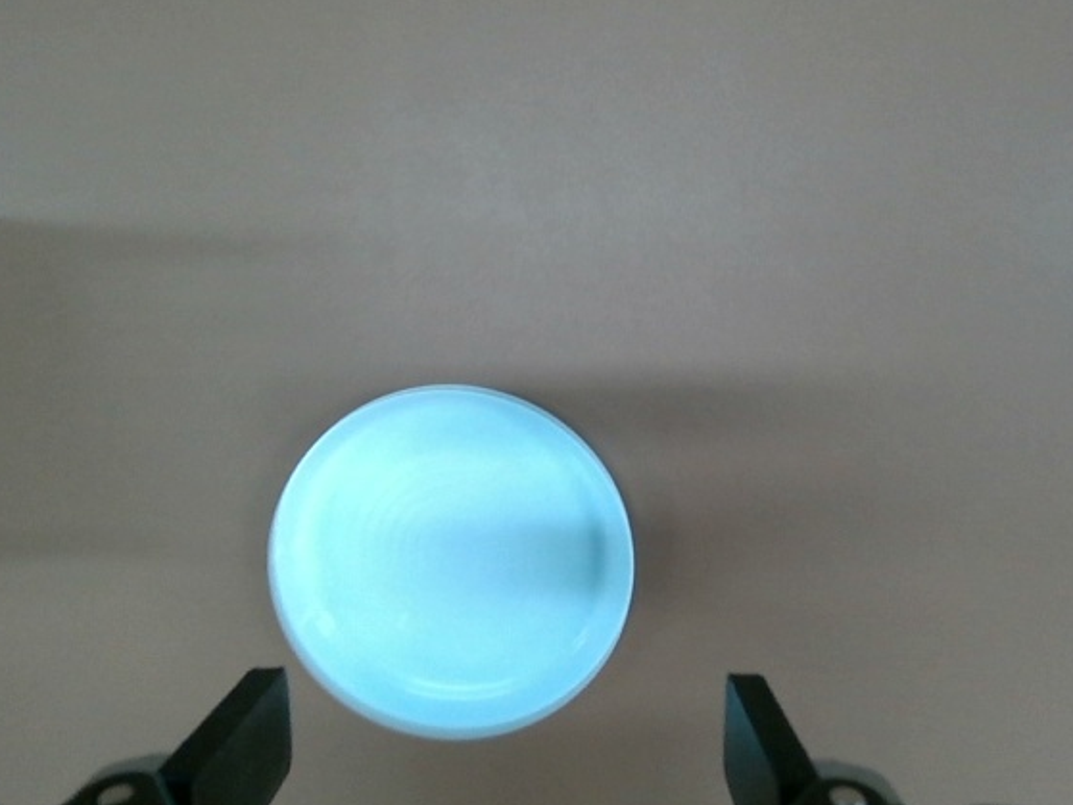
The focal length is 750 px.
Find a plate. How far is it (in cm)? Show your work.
Location: (453, 563)
Edge pixels: (269, 562), (632, 562)
Size in the image = 632 - 269 = 363 px
Actual size ≈ 19.0 cm
Depth = focal length * actual size / size in the image = 750 * 19.0 / 363 = 39.3 cm
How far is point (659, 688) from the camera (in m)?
0.402
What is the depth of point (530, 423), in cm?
37.5
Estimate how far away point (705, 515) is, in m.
0.387
